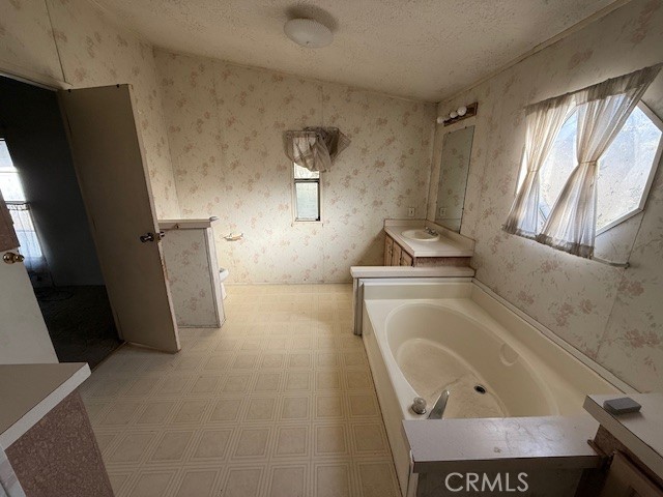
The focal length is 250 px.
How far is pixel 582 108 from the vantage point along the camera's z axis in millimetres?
1212

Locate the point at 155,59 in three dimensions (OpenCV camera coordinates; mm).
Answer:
(-1852, -1994, 2682)

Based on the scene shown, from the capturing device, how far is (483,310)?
6.54 ft

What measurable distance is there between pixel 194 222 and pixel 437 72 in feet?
7.84

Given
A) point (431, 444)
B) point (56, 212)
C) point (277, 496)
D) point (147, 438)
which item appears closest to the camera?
point (431, 444)

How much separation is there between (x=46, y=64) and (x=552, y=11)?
282 cm

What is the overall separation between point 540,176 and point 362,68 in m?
1.71

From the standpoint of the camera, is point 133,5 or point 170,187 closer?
point 133,5

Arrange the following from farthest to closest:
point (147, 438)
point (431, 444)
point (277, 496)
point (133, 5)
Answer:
1. point (133, 5)
2. point (147, 438)
3. point (277, 496)
4. point (431, 444)

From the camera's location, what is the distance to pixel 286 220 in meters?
3.21

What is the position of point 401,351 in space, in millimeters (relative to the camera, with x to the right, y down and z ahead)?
(548, 808, 1994)

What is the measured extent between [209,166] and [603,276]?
11.2 feet

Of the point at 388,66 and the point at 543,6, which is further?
the point at 388,66

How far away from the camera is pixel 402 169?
3.07m

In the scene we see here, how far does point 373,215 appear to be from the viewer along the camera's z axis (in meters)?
3.23

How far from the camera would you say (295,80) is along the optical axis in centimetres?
279

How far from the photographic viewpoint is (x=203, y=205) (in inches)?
122

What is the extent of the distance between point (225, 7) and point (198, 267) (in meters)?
1.97

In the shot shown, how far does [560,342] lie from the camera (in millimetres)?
1367

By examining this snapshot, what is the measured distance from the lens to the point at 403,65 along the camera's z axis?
81.4 inches

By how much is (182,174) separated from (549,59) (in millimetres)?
3359

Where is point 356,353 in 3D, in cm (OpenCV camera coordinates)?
(21, 87, 210)

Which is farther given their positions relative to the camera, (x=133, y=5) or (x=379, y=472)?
(x=133, y=5)
